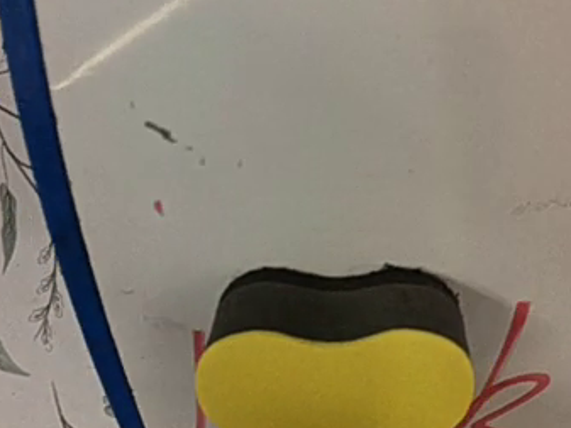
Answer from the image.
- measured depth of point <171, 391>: 10.6 cm.
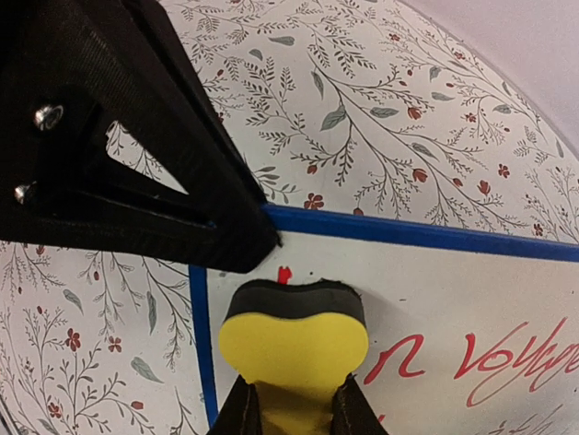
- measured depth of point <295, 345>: 7.2 cm.
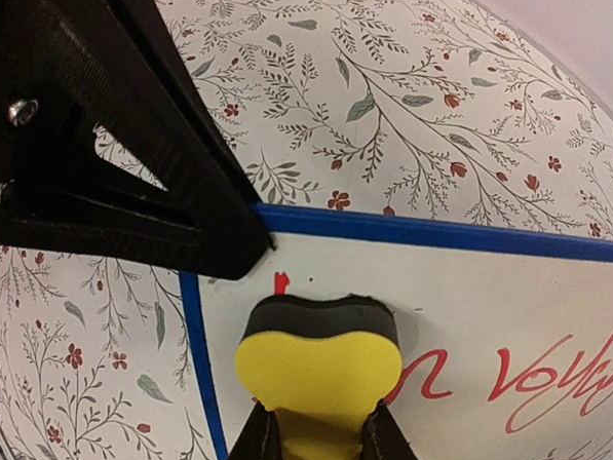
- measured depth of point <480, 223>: 25.3 cm.
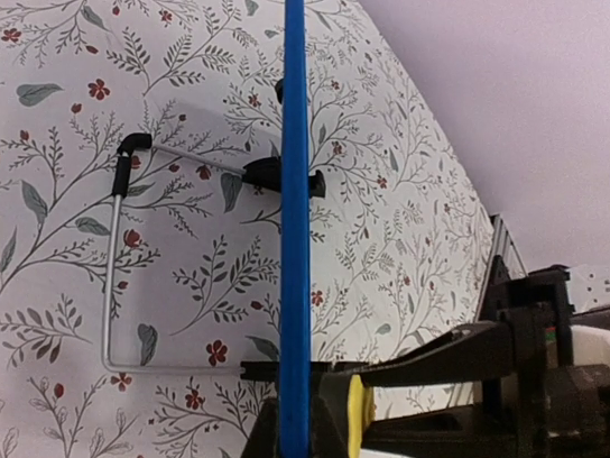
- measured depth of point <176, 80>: 27.6 cm.
